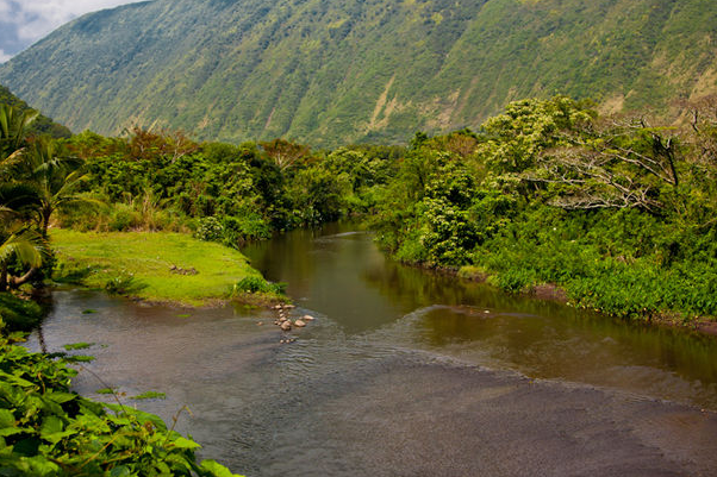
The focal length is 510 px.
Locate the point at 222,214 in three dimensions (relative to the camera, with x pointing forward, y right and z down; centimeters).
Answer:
(3996, -1078, -192)

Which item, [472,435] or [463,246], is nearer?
[472,435]

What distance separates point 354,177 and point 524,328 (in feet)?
166

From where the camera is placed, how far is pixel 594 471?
1010 centimetres

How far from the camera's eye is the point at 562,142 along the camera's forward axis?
2832 centimetres

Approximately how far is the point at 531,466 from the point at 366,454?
3.07m

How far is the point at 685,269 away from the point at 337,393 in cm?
1494

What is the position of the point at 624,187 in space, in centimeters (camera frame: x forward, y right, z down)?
(2411, 1210, -240)

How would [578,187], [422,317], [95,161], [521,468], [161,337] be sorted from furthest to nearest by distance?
[95,161] → [578,187] → [422,317] → [161,337] → [521,468]

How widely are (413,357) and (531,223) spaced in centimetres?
1368

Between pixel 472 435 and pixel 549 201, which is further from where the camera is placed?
pixel 549 201

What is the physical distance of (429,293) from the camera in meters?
24.5

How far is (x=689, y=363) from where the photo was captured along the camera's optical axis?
51.4ft

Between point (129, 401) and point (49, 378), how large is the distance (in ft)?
26.6

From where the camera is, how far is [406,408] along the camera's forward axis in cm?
1232

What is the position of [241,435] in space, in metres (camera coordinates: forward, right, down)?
(10.65, -2.40, 3.97)

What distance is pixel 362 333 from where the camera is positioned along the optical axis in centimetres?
1809

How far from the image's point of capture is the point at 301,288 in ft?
81.9

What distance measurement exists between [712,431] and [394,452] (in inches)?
273

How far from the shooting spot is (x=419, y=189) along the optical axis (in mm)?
34066

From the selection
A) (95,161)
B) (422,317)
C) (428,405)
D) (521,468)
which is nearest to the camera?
(521,468)

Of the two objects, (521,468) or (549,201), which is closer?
(521,468)

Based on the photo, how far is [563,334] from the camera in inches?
712
